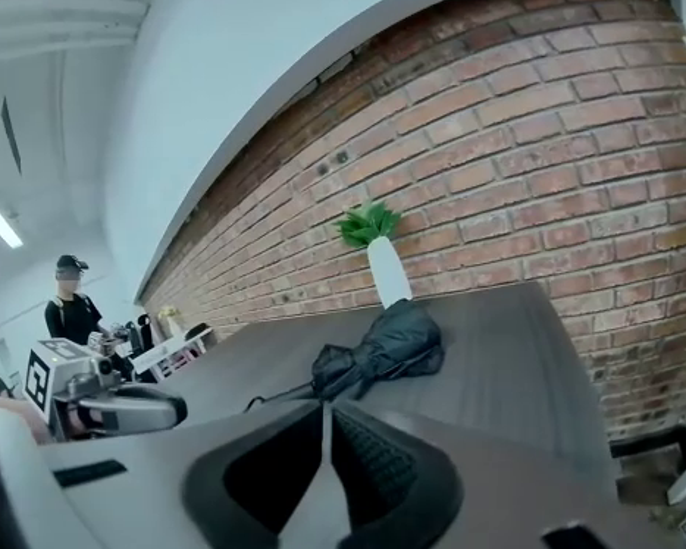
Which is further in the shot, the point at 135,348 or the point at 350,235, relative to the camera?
the point at 135,348

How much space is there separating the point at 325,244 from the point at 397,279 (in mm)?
295

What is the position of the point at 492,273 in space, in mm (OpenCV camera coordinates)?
(369, -6, 497)

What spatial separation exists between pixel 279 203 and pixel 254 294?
476 millimetres

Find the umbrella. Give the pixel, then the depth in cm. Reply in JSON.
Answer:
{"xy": [382, 345], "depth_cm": 33.9}

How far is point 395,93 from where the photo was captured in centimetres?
46.4

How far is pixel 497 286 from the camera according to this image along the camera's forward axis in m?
0.49

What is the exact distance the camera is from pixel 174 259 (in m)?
1.44

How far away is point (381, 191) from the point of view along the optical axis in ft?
1.88

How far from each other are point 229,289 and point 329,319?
0.70 meters

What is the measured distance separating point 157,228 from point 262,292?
864 mm

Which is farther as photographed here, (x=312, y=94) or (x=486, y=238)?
(x=312, y=94)

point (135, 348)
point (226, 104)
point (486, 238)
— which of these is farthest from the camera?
point (135, 348)

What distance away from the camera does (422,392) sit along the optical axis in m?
0.29

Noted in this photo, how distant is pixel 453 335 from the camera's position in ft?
1.30

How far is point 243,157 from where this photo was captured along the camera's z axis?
0.76 m

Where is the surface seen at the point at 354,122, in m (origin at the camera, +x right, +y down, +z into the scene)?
(0.036, -0.406, 0.538)

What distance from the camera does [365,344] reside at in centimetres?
36.0
